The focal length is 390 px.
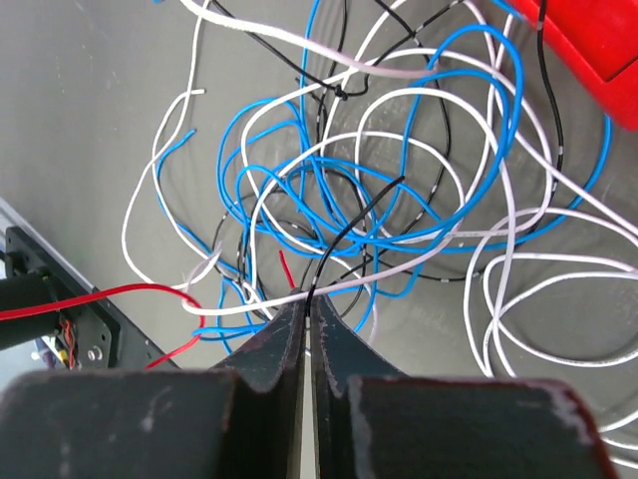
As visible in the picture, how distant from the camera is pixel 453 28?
0.499ft

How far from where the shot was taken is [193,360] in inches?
11.49

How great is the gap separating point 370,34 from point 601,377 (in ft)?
0.548

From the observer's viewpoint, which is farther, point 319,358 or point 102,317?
point 102,317

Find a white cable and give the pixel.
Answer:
(396, 269)

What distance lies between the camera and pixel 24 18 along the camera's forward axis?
32.8 centimetres

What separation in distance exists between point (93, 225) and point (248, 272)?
0.600 feet

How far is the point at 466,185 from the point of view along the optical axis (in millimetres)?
161

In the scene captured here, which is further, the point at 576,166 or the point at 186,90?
the point at 186,90

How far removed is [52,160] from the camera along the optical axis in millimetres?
352

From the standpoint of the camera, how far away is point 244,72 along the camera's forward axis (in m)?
0.213

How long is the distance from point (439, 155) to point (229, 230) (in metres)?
0.135

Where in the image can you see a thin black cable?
[350,226]

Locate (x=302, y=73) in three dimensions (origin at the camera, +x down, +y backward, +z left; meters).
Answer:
(-0.081, -0.185, 0.008)

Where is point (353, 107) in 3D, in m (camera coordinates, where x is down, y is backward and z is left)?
(-0.063, -0.182, -0.016)

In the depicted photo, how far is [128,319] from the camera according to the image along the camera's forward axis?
1.085 feet

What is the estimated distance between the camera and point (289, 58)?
0.642 ft

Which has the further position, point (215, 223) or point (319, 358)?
point (215, 223)
